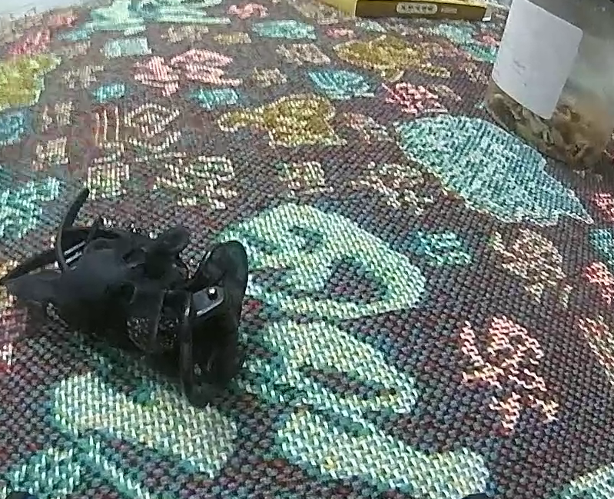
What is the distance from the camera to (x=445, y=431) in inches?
4.81

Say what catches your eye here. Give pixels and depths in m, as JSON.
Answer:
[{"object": "patterned tablecloth", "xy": [393, 371], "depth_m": 0.135}]

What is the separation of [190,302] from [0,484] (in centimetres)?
7.2

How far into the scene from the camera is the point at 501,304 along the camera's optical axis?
16.1 cm

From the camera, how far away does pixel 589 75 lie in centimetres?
21.7

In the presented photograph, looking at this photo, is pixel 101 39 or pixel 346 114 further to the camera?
pixel 101 39

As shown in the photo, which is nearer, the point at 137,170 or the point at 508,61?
the point at 137,170

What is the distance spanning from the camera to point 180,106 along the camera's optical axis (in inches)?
9.29

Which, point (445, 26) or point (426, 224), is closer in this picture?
point (426, 224)

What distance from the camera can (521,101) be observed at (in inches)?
9.64

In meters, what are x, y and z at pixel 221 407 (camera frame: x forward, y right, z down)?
(0.120, -0.023, 0.042)

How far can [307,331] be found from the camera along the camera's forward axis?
0.14 metres

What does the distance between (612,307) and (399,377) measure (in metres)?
0.11

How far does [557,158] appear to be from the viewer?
0.25 m

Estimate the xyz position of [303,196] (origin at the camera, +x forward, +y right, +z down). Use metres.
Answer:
(0.189, -0.001, -0.021)

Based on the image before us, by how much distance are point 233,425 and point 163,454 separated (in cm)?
2.0

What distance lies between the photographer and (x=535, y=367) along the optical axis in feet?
0.47

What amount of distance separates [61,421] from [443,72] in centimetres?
30.8
